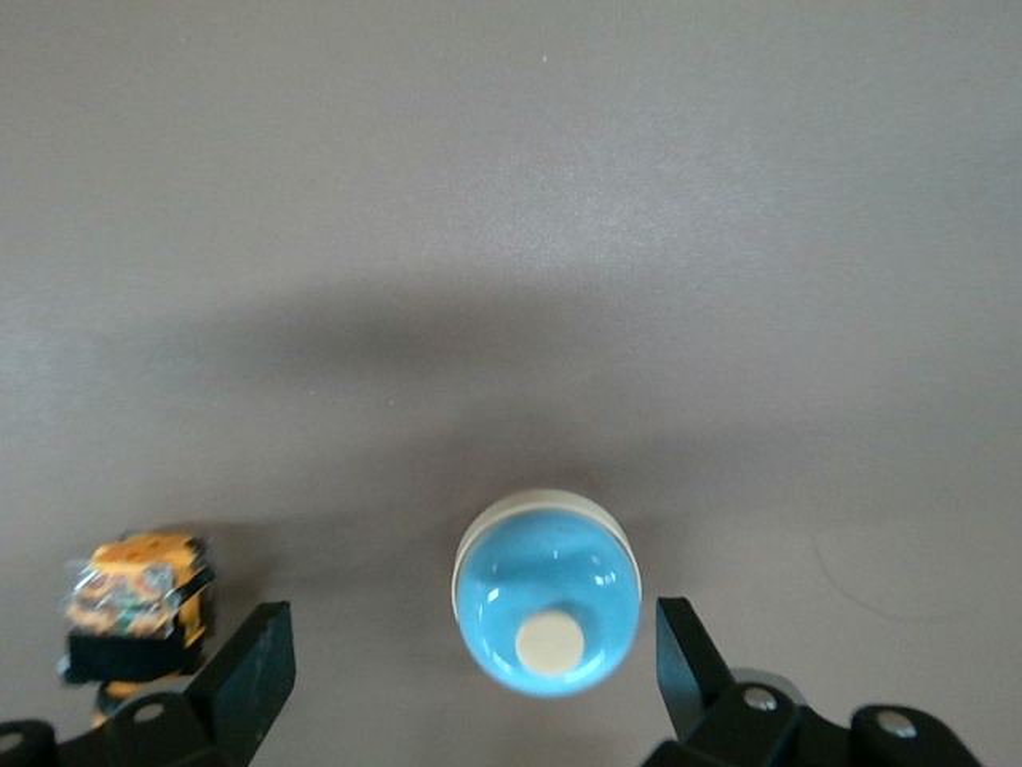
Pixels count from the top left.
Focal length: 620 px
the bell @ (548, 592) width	6.0 cm
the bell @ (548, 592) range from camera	18.2 cm
